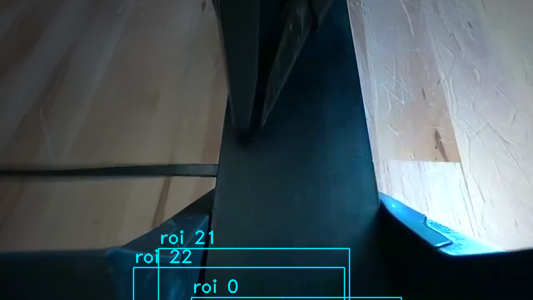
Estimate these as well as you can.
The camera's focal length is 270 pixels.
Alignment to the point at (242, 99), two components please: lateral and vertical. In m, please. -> Left: 0.018 metres; up: 0.042 metres
